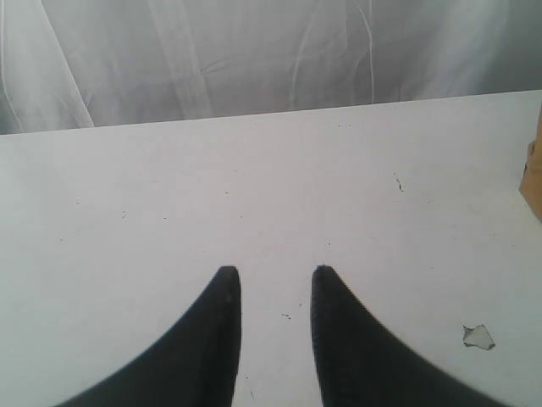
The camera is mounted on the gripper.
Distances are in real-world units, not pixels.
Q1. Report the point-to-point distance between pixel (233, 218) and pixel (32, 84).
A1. around 59.7 centimeters

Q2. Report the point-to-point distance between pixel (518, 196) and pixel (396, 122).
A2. around 23.3 centimeters

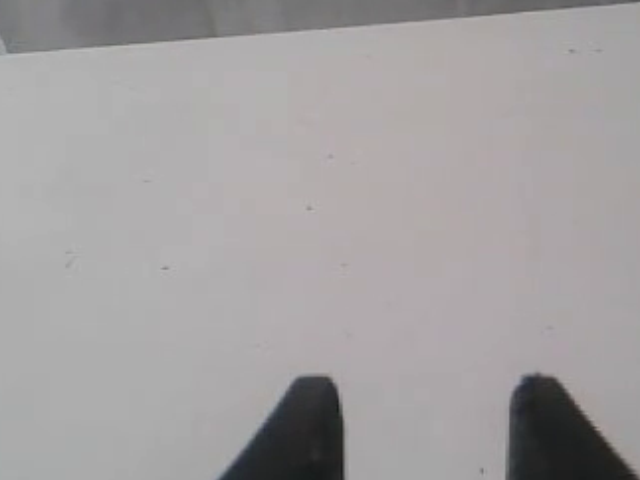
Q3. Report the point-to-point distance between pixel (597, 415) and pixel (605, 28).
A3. around 37.1 centimeters

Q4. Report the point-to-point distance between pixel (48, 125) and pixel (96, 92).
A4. around 5.5 centimeters

